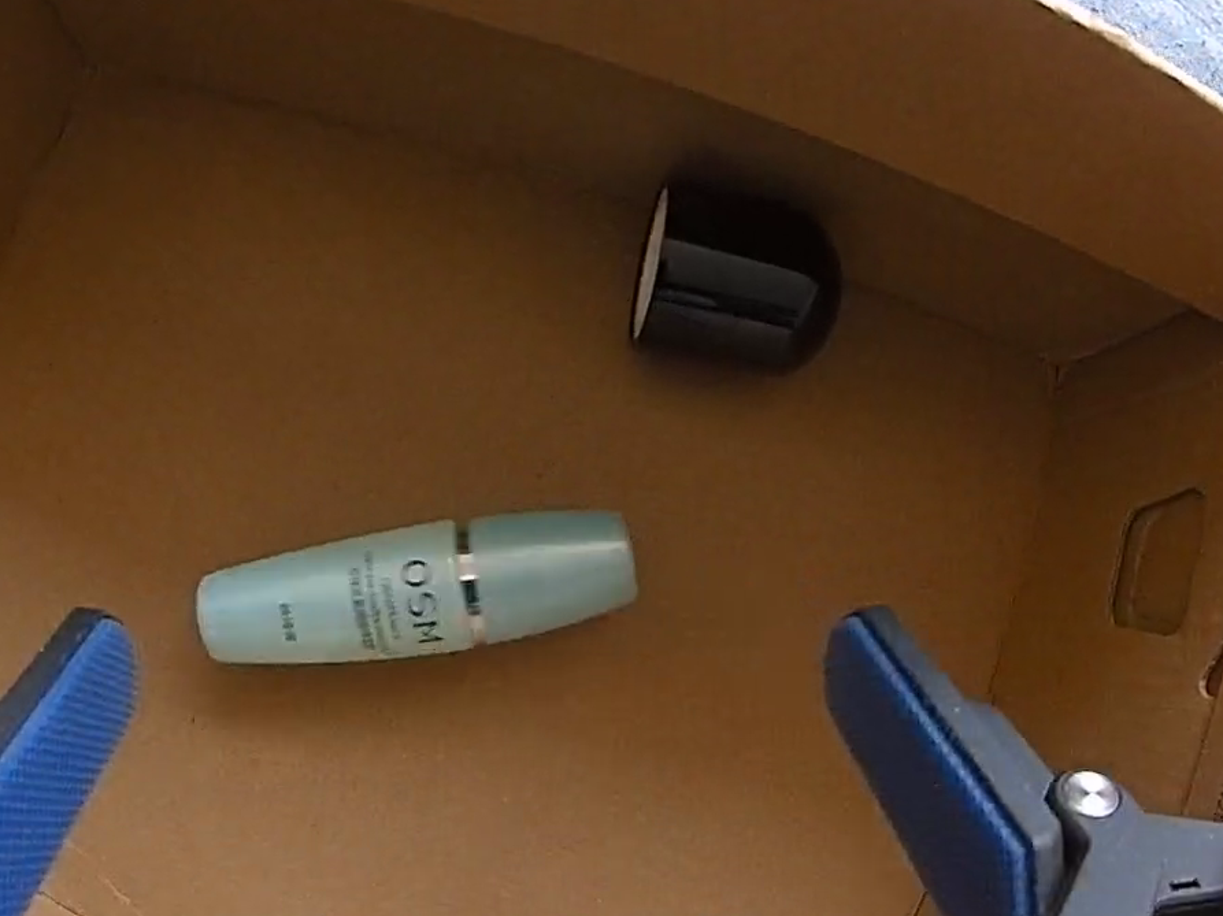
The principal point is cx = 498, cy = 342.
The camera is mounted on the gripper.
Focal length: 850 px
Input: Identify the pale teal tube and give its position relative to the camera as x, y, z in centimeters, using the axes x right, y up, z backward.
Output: [-1.1, -4.0, -15.5]
